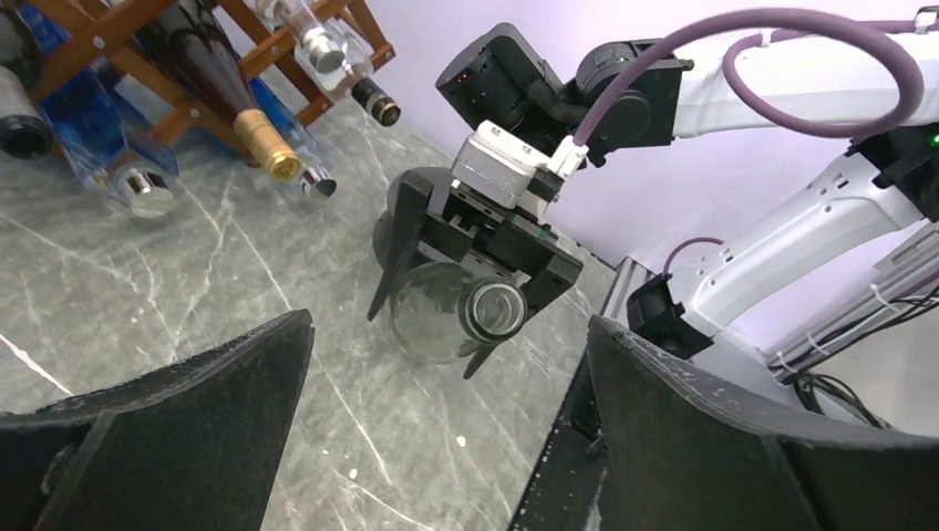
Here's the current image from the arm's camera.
Horizontal alignment with the wine rack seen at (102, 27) requires moving which way, left or right?
left
Relative to my fingertips, how far to the side is the dark wine bottle seen at (24, 127)?
left by 26.9 centimetres
In gripper-forward terms, how far away is the dark wine bottle seen at (24, 127) from the tips?
16.8 centimetres
What's the forward offset of the wine rack from the fingertips along the tool axis?
31.2 centimetres
